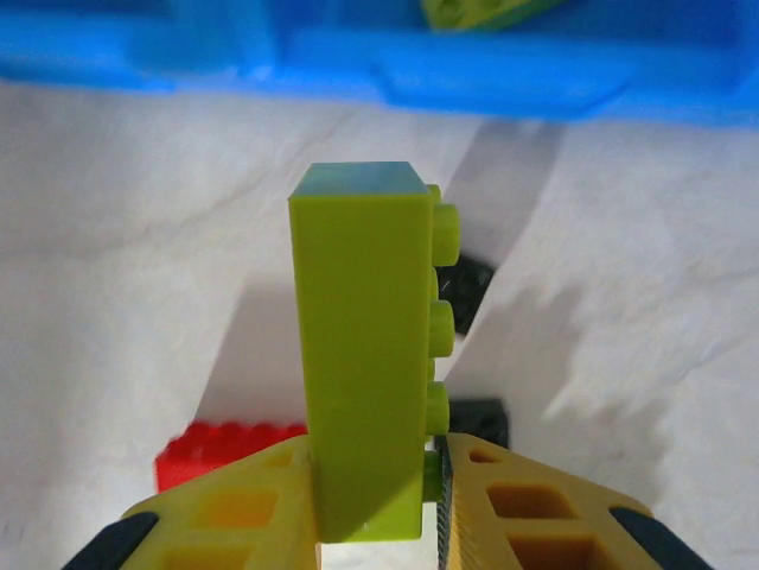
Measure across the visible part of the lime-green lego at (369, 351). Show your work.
True size ≈ 2.5 cm
Opposite edges: (303, 354), (451, 348)
Size in pixels = sqrt((451 - 303)^2 + (354 - 348)^2) = 148 px
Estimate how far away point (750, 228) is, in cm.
18.2
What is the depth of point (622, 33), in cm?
17.8
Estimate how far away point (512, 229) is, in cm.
19.4
